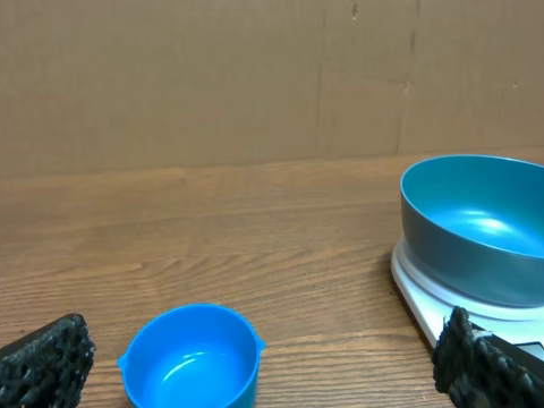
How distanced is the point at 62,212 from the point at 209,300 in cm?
27.3

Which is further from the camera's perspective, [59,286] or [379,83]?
[379,83]

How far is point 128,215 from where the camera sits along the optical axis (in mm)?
474

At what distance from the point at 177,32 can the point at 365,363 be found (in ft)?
1.58

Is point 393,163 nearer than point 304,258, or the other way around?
point 304,258

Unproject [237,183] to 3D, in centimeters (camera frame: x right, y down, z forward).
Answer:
(-5.2, -3.1, 55.4)

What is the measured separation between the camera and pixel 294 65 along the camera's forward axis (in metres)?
0.56

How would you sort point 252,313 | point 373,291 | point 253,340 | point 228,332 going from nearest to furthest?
point 253,340
point 228,332
point 252,313
point 373,291

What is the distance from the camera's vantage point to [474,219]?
37.5cm

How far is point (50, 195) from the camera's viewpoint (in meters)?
0.53

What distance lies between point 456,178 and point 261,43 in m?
0.34

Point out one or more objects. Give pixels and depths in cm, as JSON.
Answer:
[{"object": "white scale", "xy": [542, 332], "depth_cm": 27.9}, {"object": "brown cardboard wall", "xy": [246, 78], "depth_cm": 56.1}, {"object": "small blue scoop", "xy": [190, 357], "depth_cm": 27.5}, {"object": "empty blue bowl", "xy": [515, 230], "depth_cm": 35.8}]

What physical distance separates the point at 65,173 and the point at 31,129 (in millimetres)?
80

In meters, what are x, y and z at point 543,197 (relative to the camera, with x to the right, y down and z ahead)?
(0.255, -0.006, 0.343)

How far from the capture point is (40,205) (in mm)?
500

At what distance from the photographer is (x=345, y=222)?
456 mm

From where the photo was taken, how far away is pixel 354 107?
1.985 feet

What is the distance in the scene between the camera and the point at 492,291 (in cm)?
26.5
